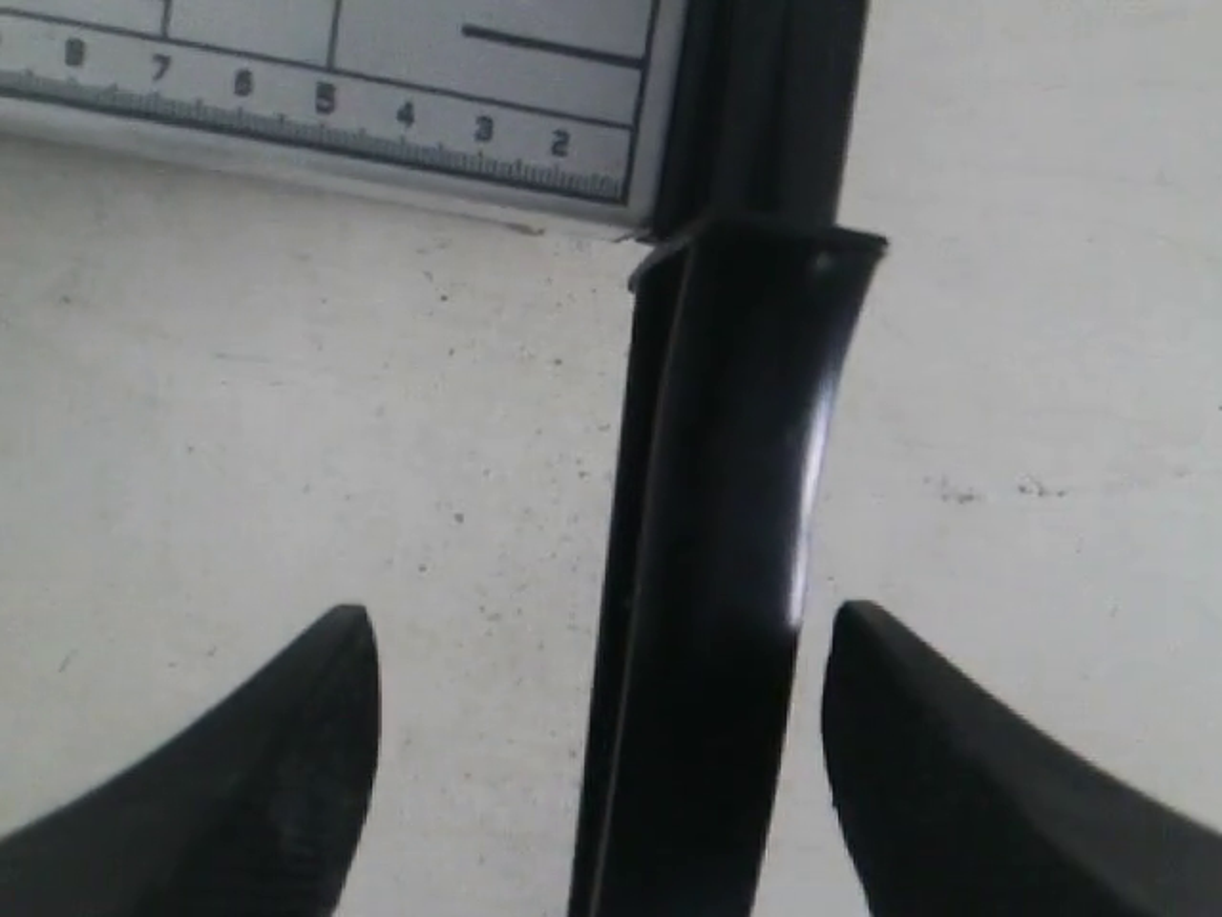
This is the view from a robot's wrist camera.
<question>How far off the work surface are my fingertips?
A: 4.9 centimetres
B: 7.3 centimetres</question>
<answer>A: 4.9 centimetres</answer>
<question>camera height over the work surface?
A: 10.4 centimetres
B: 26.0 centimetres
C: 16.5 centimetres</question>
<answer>C: 16.5 centimetres</answer>
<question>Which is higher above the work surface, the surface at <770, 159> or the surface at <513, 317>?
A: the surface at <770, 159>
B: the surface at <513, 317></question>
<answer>A: the surface at <770, 159></answer>
